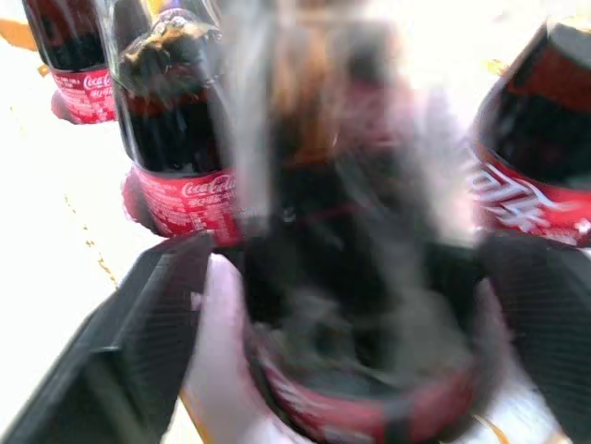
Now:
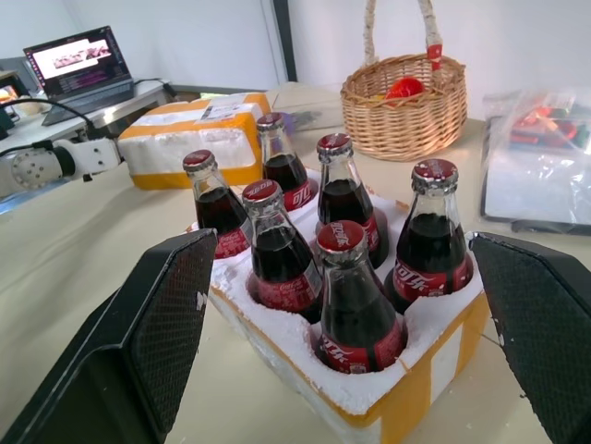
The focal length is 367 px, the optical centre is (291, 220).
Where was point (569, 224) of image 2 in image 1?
out of view
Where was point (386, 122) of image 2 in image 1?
out of view
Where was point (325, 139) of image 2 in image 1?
out of view
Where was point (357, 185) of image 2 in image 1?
out of view
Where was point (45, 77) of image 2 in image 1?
out of view
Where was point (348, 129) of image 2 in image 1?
out of view
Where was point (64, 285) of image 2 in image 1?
out of view
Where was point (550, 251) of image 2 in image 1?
on the gripper
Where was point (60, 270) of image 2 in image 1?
out of view
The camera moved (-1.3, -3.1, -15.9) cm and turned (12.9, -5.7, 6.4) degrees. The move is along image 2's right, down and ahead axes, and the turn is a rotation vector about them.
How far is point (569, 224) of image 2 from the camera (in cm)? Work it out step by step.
Same point in image 1: out of view, so can't triangulate
Depth by eye ≈ 36.5 cm
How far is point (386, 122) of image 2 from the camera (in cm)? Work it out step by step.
Same point in image 1: out of view, so can't triangulate
Depth by eye ≈ 51.8 cm
